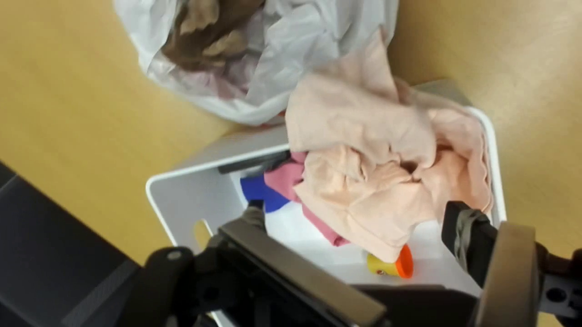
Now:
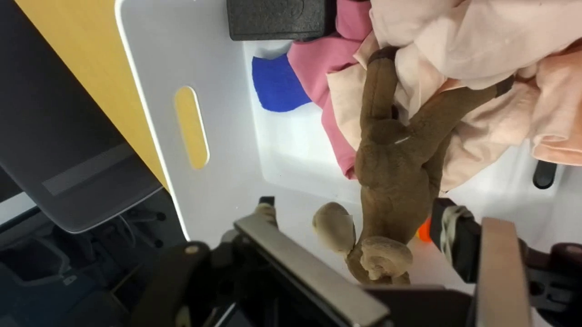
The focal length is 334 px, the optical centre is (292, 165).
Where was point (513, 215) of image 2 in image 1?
hidden
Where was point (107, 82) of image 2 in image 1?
[121, 226]
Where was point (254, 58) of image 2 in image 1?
[241, 179]
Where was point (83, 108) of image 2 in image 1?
[99, 252]
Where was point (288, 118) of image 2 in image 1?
[278, 215]
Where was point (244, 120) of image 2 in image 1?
hidden
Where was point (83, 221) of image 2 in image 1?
out of view
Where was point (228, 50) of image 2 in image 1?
[219, 181]
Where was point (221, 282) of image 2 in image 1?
on the gripper
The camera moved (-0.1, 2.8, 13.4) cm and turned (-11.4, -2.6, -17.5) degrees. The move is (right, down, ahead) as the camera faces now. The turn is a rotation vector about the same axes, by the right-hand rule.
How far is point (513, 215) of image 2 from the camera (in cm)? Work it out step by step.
Same point in image 1: hidden, so can't triangulate
Depth ≈ 36.1 cm
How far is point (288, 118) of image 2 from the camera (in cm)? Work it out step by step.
Same point in image 1: (278, 215)
Lens distortion: small
With the camera's turn undone = (278, 215) rotated by (11.4, 2.6, 17.5) degrees = (289, 145)
Parallax in y = 145 - 118 = 27 px
Pixels from centre = 145 - 165 = -20 px
Depth = (focal length × move down - pixels from centre × move ahead) / parallax = (334 × 2.8 - (-20) × 13.4) / 27 = (935.2 - (-268)) / 27 = 1203.2 / 27 = 44.6 cm
